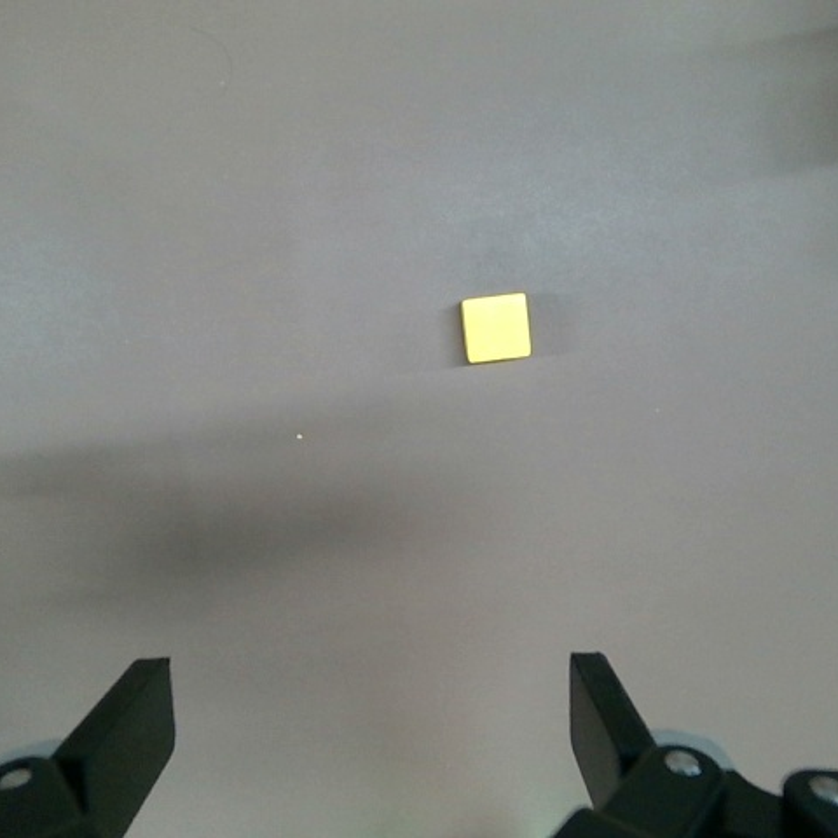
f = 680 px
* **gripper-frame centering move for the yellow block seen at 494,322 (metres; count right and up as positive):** 0.075, 0.094
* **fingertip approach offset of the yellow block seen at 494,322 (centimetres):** 37.6
